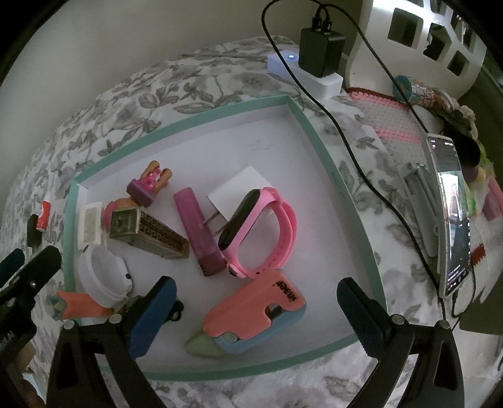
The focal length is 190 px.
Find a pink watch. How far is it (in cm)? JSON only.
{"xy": [243, 218], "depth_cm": 11.5}
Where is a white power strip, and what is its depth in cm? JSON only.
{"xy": [323, 88], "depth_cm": 19.3}
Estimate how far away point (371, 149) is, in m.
0.181
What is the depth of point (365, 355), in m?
0.119
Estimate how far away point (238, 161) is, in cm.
18.0
